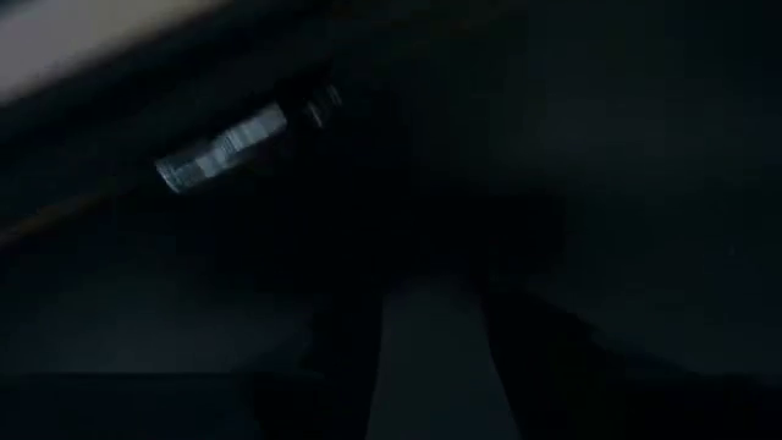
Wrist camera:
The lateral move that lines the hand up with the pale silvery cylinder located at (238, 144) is 2 inches left.
